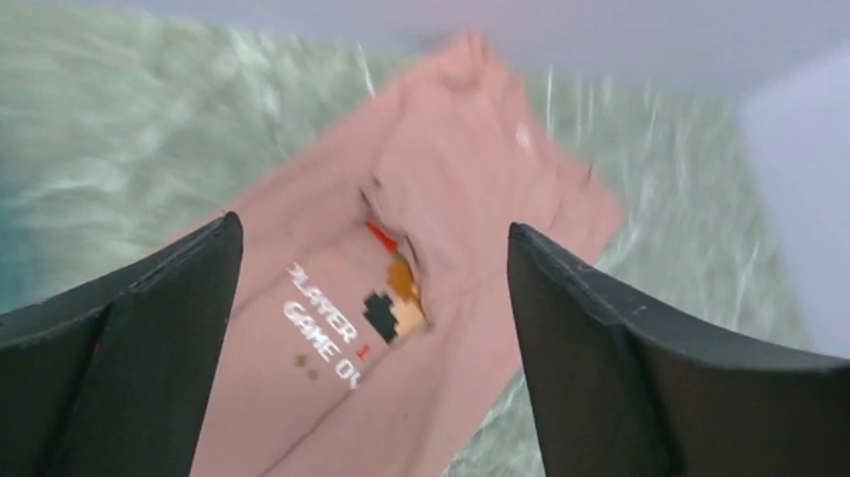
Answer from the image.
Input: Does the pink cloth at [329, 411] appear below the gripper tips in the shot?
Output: yes
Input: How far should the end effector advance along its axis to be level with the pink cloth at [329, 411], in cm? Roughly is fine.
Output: 4cm
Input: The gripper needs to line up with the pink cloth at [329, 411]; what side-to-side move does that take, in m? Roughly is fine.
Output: 0.04m to the left
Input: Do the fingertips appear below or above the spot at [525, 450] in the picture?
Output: above
